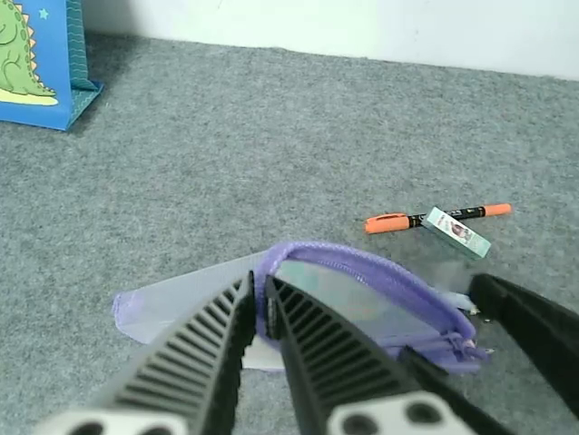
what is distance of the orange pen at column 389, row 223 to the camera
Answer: 30.8 centimeters
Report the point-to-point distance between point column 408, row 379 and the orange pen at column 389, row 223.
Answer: 22.9 centimeters
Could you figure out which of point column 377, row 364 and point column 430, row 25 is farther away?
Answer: point column 430, row 25
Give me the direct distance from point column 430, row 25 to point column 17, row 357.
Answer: 40.0 centimeters
